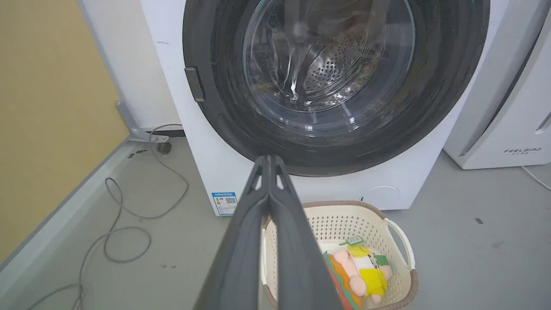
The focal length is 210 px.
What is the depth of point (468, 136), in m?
0.735
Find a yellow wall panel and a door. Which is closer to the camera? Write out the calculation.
Yellow wall panel: at (47, 121), depth ≈ 66.8 cm
Door: at (215, 108), depth ≈ 40.5 cm
Comparison: 40.5 < 66.8
Closer to the camera: door
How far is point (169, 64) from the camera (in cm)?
38.3
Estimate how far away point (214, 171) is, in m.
0.549
